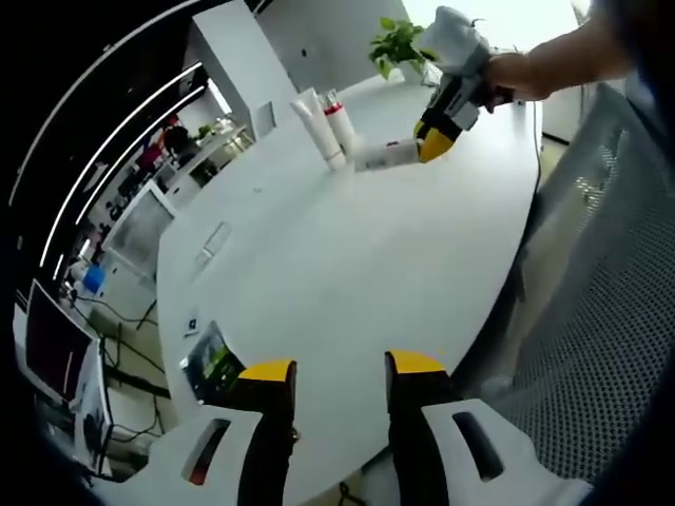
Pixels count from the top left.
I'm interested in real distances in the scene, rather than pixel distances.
Straight-line distance, the spot at (193, 263) to the spot at (226, 373): 345 mm.
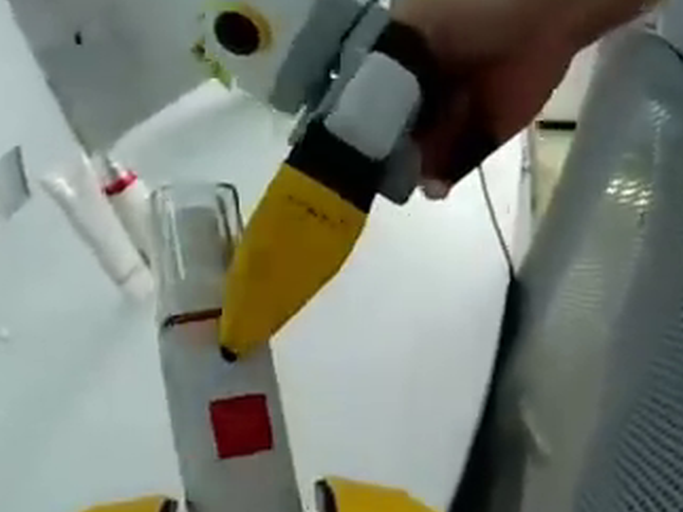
Straight-line distance, the spot at (119, 28) to the white table at (49, 386): 3163 mm.
